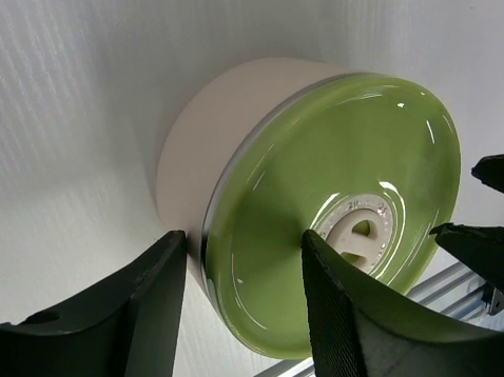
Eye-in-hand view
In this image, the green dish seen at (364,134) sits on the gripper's right.
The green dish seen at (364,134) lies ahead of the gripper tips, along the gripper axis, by 2.3 centimeters.
